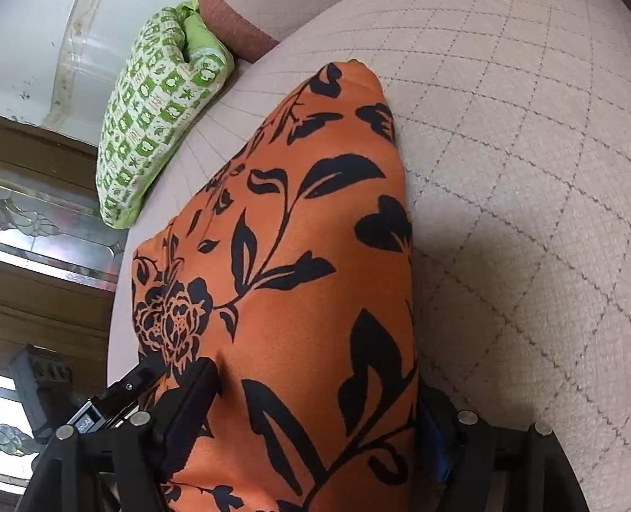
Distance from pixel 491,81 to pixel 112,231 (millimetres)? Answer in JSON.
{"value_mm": 1284}
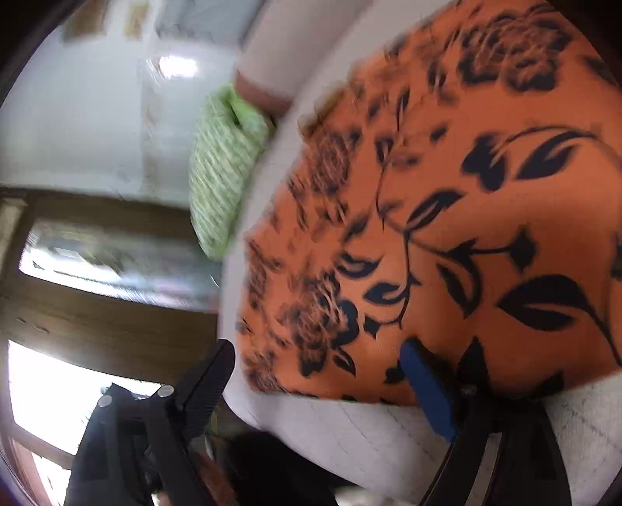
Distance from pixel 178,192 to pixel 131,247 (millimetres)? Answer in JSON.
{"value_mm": 450}
